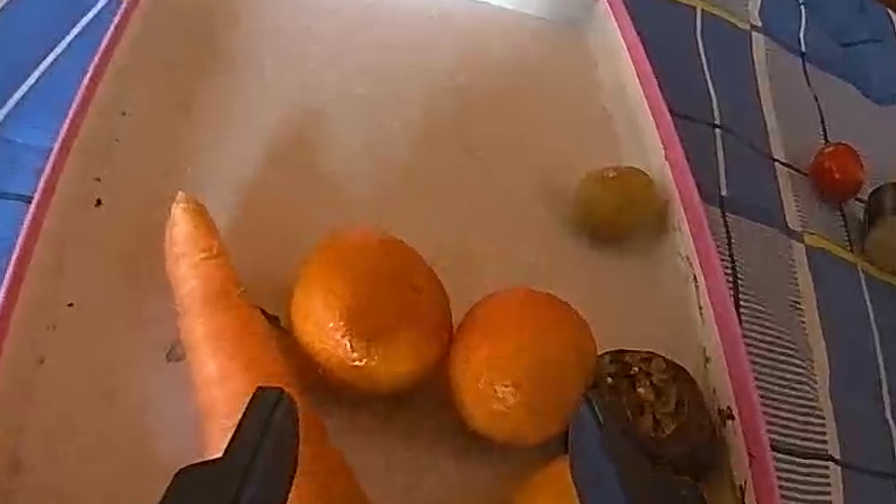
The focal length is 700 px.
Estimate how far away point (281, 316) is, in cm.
18.1
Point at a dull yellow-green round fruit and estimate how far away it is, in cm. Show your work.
Position in the image: (619, 203)
Endpoints: (620, 165), (620, 247)
Size in pixels = 247 - 165 = 82 px
Physical size ~ 2.7 cm
Depth = focal length * physical size / size in pixels = 700 * 2.7 / 82 = 23.0 cm
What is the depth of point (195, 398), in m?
0.160
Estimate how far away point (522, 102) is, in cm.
26.4
